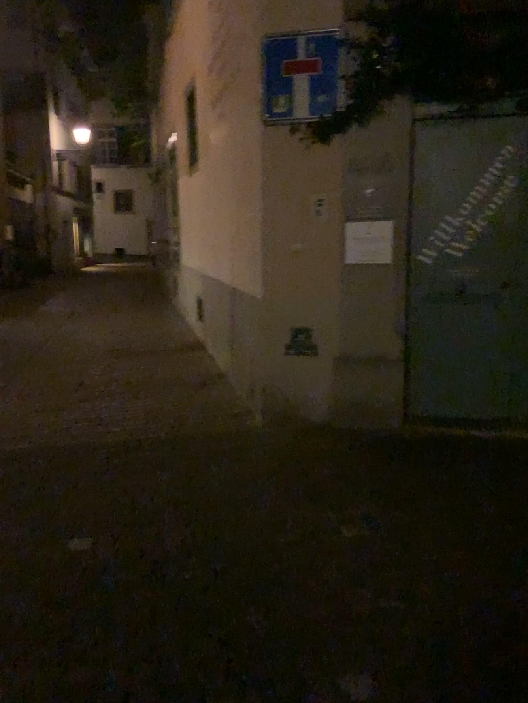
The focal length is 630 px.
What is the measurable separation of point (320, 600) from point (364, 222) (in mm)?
2520

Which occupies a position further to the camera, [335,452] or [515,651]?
[335,452]

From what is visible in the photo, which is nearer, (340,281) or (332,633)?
(332,633)

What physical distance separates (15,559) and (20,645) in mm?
622

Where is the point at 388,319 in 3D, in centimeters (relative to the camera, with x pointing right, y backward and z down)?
(83, -422, -21)

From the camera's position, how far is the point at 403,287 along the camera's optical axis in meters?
4.17

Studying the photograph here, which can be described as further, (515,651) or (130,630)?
(130,630)

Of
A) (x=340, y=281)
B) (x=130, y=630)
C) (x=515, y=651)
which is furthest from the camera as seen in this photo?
(x=340, y=281)

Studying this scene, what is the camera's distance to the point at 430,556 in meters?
2.73

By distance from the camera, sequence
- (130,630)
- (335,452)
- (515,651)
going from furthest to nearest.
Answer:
1. (335,452)
2. (130,630)
3. (515,651)

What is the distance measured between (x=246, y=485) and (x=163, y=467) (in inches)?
22.9

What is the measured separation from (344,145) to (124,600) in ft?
10.0

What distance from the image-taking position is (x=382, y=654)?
2138 mm

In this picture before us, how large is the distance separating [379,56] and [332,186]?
87 cm

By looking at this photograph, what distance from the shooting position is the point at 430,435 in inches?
164

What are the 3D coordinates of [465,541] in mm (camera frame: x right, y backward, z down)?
(897, -2843, 847)

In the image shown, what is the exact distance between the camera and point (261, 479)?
3.59m

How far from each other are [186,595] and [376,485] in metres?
1.33

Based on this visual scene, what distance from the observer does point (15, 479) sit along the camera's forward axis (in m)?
3.67

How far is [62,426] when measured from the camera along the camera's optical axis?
4628mm

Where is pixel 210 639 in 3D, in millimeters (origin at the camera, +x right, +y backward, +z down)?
(-187, -2240, 1010)

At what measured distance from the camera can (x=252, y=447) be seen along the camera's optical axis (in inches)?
161

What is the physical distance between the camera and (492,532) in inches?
115
